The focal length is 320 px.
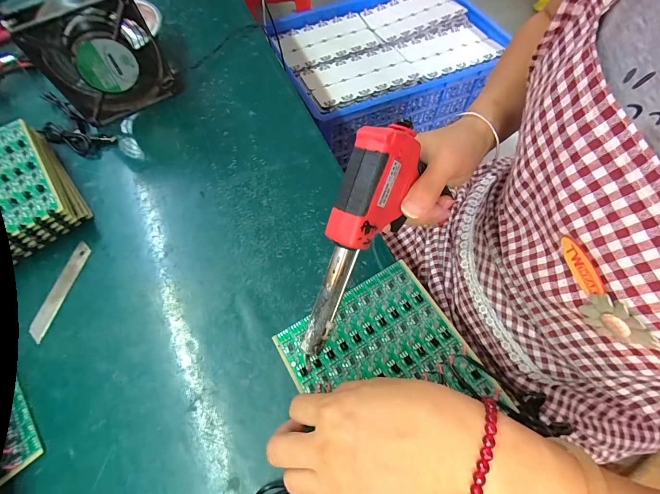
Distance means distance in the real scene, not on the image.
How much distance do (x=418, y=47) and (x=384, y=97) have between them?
0.27 meters

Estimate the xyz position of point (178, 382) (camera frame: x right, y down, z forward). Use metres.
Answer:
(-0.131, 0.117, 0.277)

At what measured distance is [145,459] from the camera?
25.4 centimetres

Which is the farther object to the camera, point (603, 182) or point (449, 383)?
point (449, 383)

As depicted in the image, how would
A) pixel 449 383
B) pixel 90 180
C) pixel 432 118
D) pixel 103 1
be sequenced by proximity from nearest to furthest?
pixel 449 383
pixel 103 1
pixel 90 180
pixel 432 118

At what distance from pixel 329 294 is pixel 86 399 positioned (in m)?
0.23

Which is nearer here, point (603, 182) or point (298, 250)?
point (603, 182)

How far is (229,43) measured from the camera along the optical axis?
1.523 ft

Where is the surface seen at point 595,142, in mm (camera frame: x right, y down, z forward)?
(148, -58, 178)

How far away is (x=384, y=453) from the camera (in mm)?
174

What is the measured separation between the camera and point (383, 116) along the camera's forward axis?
0.93m

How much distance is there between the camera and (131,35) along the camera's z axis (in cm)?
39.0

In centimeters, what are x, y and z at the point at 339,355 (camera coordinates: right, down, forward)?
(0.9, 9.4, 27.9)

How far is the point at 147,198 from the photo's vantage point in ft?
1.18

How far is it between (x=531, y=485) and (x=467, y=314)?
208 millimetres

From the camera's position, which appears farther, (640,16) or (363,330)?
(363,330)

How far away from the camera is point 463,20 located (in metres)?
1.03

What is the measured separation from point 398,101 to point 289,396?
0.83 metres

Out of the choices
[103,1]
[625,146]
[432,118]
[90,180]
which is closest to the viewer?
[625,146]

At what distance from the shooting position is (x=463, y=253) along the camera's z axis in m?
0.35

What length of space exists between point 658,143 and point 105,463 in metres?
0.42

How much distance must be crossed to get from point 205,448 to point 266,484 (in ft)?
0.19

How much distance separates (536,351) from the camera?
29.5 cm
